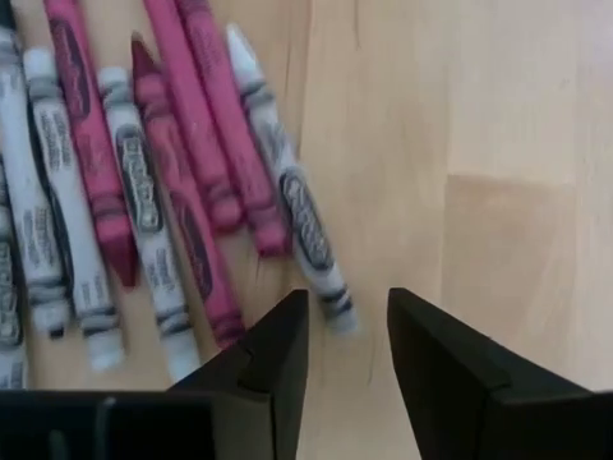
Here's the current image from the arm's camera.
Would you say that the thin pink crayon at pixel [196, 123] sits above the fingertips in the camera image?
Yes.
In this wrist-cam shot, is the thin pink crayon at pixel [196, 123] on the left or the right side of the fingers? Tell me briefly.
Left, judging by the image.
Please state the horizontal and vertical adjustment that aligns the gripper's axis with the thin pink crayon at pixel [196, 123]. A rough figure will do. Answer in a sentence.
Move the gripper 4cm left and 4cm up.
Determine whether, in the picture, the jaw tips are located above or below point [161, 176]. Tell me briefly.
The jaw tips appear below point [161, 176] in the picture.
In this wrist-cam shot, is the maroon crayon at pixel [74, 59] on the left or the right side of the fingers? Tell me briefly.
Left, judging by the image.
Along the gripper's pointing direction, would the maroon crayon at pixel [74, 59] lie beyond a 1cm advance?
Yes.
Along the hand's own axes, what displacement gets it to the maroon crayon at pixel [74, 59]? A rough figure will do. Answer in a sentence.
Move the gripper 7cm left, 6cm up and 2cm forward.
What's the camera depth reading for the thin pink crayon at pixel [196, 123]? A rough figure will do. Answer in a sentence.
Its depth is about 11cm.
